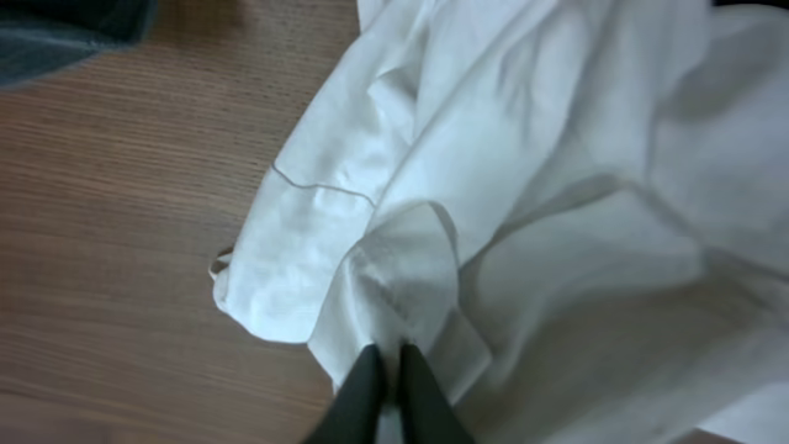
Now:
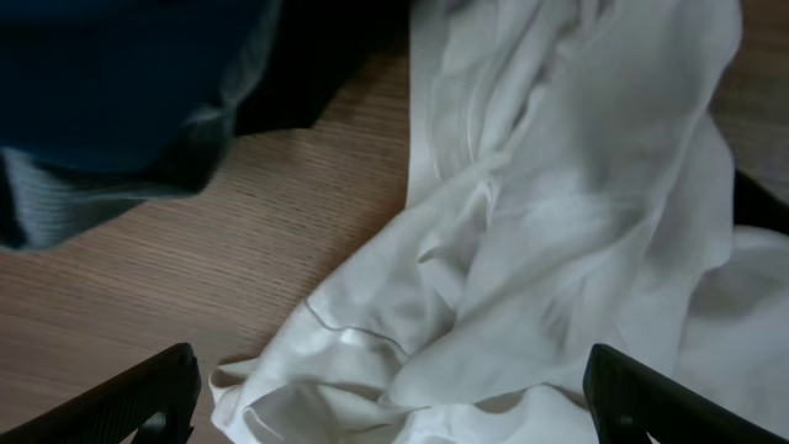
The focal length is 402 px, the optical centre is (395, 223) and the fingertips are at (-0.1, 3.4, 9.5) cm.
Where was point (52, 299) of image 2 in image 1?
[55, 211]
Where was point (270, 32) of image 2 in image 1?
out of view
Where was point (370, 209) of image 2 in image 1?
[327, 66]
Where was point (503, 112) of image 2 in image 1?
out of view
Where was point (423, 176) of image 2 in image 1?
[371, 8]
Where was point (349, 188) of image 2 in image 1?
[302, 45]
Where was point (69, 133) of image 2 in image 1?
out of view
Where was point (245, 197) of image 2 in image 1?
[204, 74]
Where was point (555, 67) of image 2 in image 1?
out of view
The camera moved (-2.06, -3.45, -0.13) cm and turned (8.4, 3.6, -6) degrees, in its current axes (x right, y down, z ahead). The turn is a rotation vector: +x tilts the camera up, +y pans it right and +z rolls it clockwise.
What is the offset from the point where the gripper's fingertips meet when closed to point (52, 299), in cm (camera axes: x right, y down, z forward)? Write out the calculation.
Same point in image 1: (55, 211)
Lens distortion: small
Corrected for the turn = (55, 211) rotated by (-8.4, -3.6, 6) degrees = (9, 232)
Parallax in y = 232 - 299 = -67 px
Pixels from centre = 232 - 223 = 9 px
Depth = (focal length * move down - pixels from centre * move ahead) / parallax = (402 * (-3.45) - 9 * (-0.13)) / (-67) = (-1386.9 - (-1.17)) / (-67) = -1385.73 / (-67) = 20.7 cm
Right of the camera ≈ -17.9 cm
Down from the camera ≈ 4.0 cm
From the fingertips = (right, down, depth) - fingertips = (-17.9, 4.0, 20.7) - (-0.1, 3.4, 9.5) = (-17.8, 0.6, 11.2) cm
Is that point where the fingertips would close? no
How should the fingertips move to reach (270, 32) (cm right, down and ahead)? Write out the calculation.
Same point in image 1: out of view, so can't triangulate
Depth by eye ≈ 10.2 cm
Right of the camera = (x - centre x) * depth / focal length = (270 - 395) * 10.2 / 402 = -3.2 cm
Down from the camera = (y - centre y) * depth / focal length = (32 - 223) * 10.2 / 402 = -4.8 cm
From the fingertips = (right, down, depth) - fingertips = (-3.2, -4.8, 10.2) - (-0.1, 3.4, 9.5) = (-3.1, -8.2, 0.7) cm
Is that point where the fingertips would close? no
